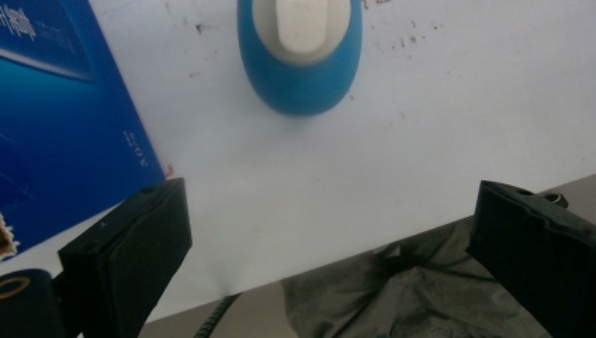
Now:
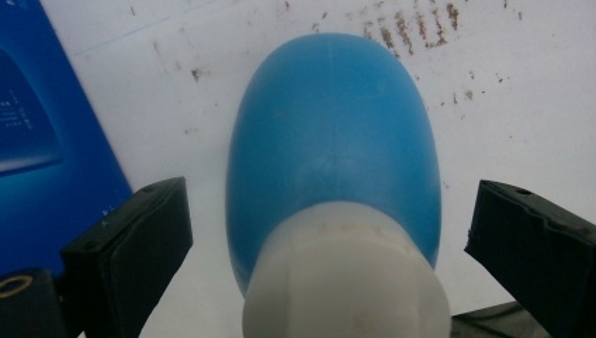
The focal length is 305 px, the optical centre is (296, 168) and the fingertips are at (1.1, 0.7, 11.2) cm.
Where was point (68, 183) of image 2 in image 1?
[98, 101]
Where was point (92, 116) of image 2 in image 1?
[113, 62]
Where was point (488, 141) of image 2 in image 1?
[431, 76]
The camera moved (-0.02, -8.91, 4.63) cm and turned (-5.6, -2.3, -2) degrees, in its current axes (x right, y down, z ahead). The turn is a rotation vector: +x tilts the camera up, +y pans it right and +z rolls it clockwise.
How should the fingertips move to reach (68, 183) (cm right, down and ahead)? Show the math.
Match in image 1: (98, 101)
Lens distortion: small
Without the rotation = (98, 101) rotated by (5.6, 2.3, 2) degrees = (113, 64)
Parallax in y = 64 - 183 = -119 px
Pixels from centre = 64 - 168 = -104 px
Depth = (focal length * move down - pixels from centre * move ahead) / parallax = (305 * (-8.91) - (-104) * 4.63) / (-119) = (-2717.55 - (-481.52)) / (-119) = -2236.03 / (-119) = 18.8 cm
Right of the camera = (x - centre x) * depth / focal length = (68 - 296) * 18.8 / 305 = -14.1 cm
Down from the camera = (y - centre y) * depth / focal length = (183 - 168) * 18.8 / 305 = 0.9 cm
Offset = (right, down, depth) - fingertips = (-14.1, 0.9, 18.8) - (1.1, 0.7, 11.2) = (-15.2, 0.2, 7.6) cm
Would closing now pinch that exact spot? no
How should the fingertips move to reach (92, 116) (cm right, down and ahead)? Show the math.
Match in image 1: (113, 62)
Lens distortion: small
Without the rotation = (113, 62) rotated by (5.6, 2.3, 2) degrees = (127, 24)
Parallax in y = 24 - 116 = -92 px
Pixels from centre = 24 - 168 = -144 px
Depth = (focal length * move down - pixels from centre * move ahead) / parallax = (305 * (-8.91) - (-144) * 4.63) / (-92) = (-2717.55 - (-666.72)) / (-92) = -2050.83 / (-92) = 22.3 cm
Right of the camera ≈ -15.1 cm
Down from the camera ≈ -3.9 cm
Offset = (right, down, depth) - fingertips = (-15.1, -3.9, 22.3) - (1.1, 0.7, 11.2) = (-16.2, -4.6, 11.1) cm
Would closing now pinch that exact spot? no
